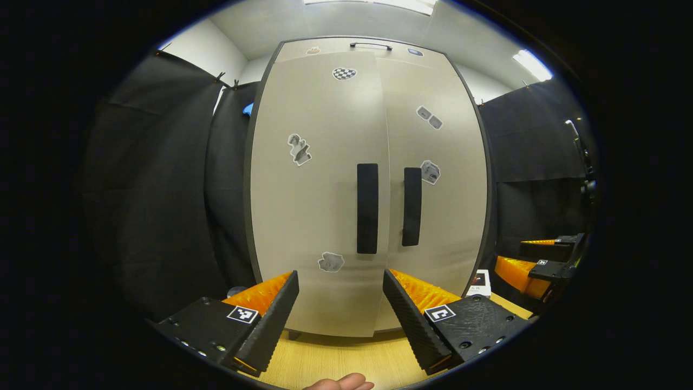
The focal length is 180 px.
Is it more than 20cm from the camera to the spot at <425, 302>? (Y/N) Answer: N.
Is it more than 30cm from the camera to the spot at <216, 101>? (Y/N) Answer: Y.
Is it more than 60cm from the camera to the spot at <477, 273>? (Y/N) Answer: N.
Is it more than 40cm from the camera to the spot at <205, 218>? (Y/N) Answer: Y.
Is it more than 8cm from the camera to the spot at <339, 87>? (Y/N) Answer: Y.
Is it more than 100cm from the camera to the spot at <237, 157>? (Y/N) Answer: N.
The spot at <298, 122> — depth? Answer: 20.1cm.
